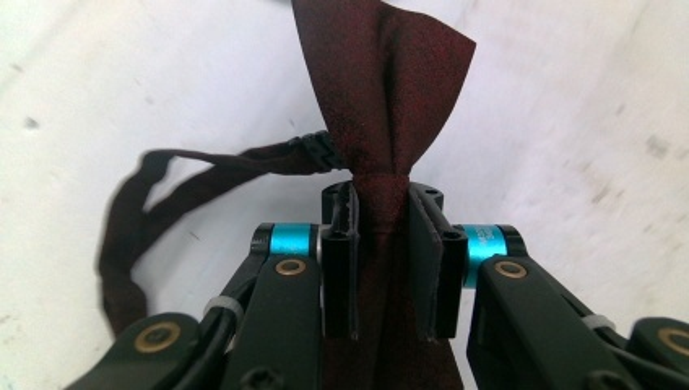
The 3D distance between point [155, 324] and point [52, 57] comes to 18 cm.
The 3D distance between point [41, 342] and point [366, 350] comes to 14 cm.
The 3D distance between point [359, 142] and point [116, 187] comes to 13 cm.
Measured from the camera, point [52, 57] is 17 cm away.
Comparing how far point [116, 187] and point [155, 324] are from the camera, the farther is point [116, 187].
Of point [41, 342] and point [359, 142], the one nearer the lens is point [359, 142].
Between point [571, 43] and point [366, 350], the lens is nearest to point [366, 350].
